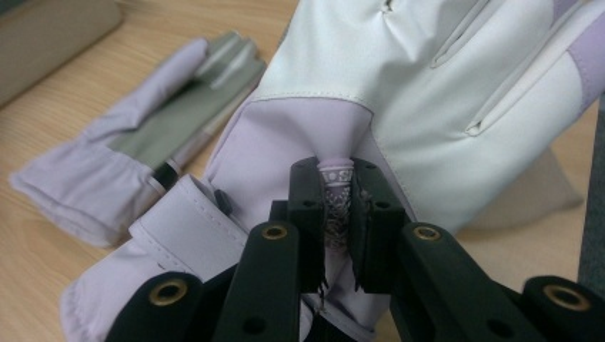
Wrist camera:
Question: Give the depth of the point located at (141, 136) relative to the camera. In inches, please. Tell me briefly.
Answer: The camera is 10.1 inches from the point located at (141, 136).

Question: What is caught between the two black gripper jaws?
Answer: Part of a glove

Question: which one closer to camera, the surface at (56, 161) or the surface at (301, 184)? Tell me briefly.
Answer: Closer: the surface at (301, 184)

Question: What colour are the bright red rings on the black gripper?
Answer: They're brass-coloured, not red

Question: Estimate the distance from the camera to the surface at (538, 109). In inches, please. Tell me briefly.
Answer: 4.7 inches, roughly.

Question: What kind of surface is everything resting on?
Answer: A light wood-grain tabletop

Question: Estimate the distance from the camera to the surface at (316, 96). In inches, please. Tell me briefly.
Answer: That's 3.8 inches.

